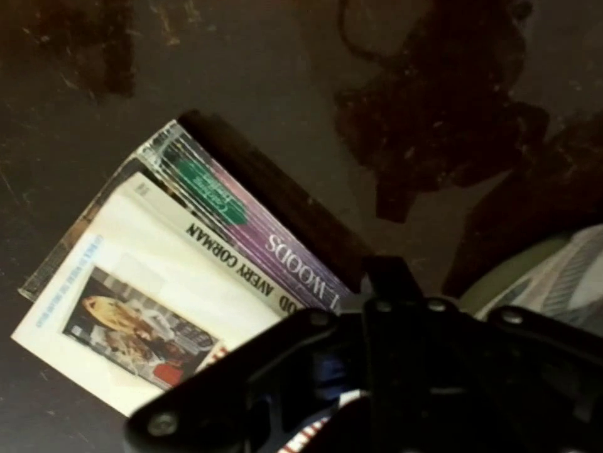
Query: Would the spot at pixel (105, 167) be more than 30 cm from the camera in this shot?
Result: No
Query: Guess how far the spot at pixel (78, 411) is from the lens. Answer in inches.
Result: Around 12.7 in
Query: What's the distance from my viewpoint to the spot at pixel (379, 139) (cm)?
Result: Around 17.3 cm
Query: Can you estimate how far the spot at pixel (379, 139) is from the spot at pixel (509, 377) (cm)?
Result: Around 10.4 cm
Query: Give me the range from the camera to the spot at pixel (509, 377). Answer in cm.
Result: Around 9.1 cm
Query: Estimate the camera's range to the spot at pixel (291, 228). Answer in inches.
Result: Around 7.9 in
